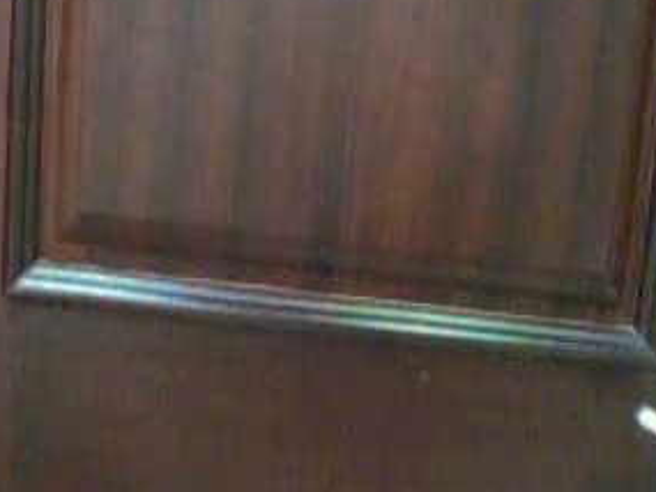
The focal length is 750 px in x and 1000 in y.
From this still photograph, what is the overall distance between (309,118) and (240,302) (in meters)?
0.101

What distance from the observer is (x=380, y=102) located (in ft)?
1.610

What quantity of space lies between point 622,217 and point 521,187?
0.069 meters

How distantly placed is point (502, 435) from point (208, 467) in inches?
7.88

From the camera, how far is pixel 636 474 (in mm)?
520

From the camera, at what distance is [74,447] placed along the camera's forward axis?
49.4 cm

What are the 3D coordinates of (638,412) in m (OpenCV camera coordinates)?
(0.190, 0.077, 0.467)

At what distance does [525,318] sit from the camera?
0.507 m

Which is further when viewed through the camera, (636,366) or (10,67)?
(636,366)

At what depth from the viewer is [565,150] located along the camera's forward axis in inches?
19.69

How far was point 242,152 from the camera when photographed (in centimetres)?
48.8

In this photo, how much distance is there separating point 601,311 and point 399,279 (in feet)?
0.450

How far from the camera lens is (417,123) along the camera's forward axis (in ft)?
1.618

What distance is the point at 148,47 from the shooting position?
47.9 cm

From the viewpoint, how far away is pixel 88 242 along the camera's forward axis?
1.593 feet

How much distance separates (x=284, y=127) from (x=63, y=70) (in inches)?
5.66

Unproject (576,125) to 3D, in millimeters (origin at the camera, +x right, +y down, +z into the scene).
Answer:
(160, -59, 499)

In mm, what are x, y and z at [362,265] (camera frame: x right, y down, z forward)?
(21, 10, 498)

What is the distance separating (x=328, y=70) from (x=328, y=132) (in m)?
0.030
